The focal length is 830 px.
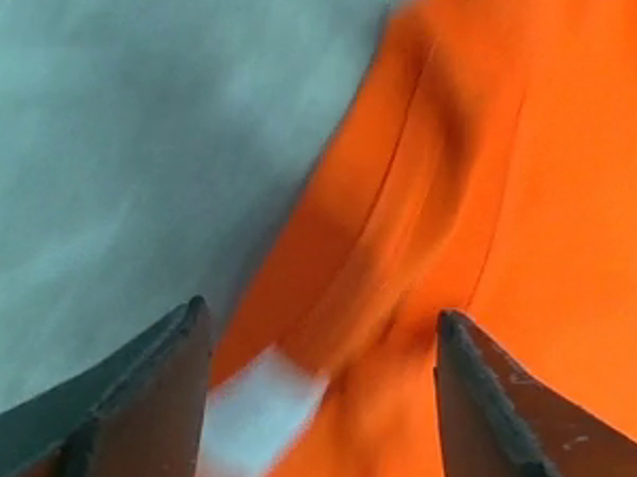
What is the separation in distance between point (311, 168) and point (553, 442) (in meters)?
0.128

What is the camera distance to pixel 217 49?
18.9 centimetres

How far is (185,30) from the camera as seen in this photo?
0.608ft

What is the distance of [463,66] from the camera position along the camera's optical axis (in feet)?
0.657

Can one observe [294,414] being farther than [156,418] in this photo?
Yes

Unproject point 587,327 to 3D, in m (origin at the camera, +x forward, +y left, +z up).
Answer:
(0.246, -0.081, -0.027)

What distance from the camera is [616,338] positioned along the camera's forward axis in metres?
0.252

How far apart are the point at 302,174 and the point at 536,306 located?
82mm

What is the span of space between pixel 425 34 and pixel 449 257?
5.8 centimetres

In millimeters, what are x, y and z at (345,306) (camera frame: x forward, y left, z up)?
(209, -7, -17)

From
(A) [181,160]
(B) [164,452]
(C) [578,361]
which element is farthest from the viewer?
(C) [578,361]

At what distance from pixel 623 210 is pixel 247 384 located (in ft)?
0.387

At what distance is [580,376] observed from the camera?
0.254 meters

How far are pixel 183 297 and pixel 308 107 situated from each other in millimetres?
56

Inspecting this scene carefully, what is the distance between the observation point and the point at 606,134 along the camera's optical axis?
223 mm

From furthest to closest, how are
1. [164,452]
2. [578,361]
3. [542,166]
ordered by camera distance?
[578,361] > [542,166] > [164,452]

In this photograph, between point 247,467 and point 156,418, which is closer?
point 156,418

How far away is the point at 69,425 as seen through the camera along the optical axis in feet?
0.301

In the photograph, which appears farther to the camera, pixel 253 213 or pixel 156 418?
pixel 253 213

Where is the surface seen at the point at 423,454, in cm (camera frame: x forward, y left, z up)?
(23.9, -3.0, -6.2)

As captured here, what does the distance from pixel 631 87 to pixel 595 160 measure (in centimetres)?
2.1

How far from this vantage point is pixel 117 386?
0.105 m

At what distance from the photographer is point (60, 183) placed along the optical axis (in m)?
0.190
